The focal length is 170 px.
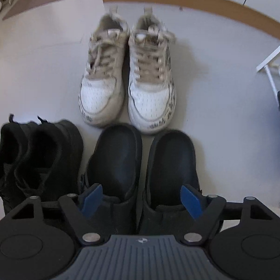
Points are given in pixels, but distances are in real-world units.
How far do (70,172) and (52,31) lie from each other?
512 mm

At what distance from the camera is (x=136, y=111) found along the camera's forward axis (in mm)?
344

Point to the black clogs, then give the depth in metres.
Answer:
[125, 163], 0.340 metres

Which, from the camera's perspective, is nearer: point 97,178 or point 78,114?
point 97,178

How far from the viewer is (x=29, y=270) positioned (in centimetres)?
3.3

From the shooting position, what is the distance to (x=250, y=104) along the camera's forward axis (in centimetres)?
39.0

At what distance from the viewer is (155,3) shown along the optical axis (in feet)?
1.541

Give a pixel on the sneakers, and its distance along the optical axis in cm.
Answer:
(149, 95), 34.1 cm

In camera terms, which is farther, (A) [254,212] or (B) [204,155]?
(B) [204,155]

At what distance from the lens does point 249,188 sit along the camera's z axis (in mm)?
351

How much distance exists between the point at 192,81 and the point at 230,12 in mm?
358

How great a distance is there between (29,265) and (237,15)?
731 millimetres

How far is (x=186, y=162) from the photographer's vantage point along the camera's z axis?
335 millimetres

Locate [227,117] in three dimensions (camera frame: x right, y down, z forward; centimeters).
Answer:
(21.6, -5.7, 38.6)

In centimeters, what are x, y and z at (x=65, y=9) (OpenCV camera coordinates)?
(-29.8, -52.2, 49.4)

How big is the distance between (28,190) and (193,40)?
0.554 meters

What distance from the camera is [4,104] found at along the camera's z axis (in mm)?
417

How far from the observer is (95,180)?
32.4 cm

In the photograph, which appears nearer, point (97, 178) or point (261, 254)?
point (261, 254)
